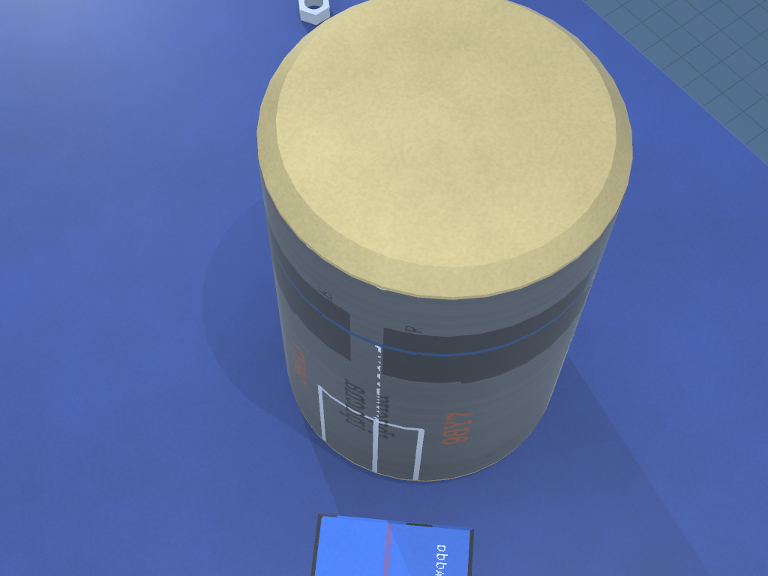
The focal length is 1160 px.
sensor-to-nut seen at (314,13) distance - 374mm
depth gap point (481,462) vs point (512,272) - 85mm
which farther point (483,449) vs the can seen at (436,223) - point (483,449)
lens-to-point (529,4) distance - 384mm
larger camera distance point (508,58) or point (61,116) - point (61,116)
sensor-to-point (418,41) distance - 235mm
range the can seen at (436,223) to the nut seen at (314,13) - 180mm
